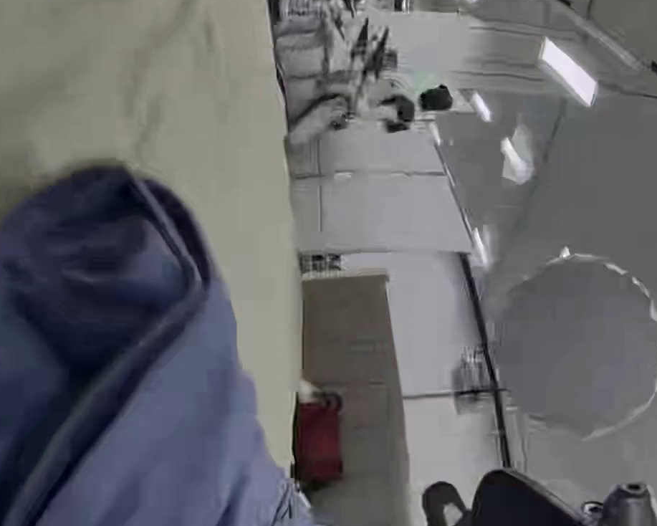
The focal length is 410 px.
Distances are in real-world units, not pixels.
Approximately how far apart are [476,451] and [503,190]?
5442 mm

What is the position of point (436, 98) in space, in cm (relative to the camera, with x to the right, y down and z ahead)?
(79.3, -115.0, 270.2)

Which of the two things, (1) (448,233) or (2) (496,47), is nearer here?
(1) (448,233)

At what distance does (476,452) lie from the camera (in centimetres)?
543.5

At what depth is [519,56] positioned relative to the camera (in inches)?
217.63

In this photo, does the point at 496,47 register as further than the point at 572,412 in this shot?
Yes

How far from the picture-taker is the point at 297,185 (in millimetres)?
3700

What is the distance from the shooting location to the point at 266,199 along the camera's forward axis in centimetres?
67.6

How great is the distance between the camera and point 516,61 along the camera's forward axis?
558.3 cm

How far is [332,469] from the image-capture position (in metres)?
1.061

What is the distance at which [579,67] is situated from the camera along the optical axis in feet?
11.653

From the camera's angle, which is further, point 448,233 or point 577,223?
point 577,223

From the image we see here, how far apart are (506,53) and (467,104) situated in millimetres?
2820

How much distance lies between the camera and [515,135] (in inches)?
294.53

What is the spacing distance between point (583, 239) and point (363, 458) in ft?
21.474

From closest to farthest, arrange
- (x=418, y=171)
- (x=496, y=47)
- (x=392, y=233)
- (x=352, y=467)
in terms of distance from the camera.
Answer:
(x=352, y=467) < (x=392, y=233) < (x=418, y=171) < (x=496, y=47)

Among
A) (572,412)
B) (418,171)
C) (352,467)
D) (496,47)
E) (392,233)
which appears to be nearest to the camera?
(352,467)

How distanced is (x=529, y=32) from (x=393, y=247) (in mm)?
4844

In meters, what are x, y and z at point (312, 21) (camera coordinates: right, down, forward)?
(-0.077, -2.646, 3.982)

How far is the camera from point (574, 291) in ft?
5.561

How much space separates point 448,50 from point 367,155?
299.4 cm

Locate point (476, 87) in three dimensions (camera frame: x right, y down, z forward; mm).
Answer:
(2424, -2762, 5920)

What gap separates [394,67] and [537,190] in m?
3.884
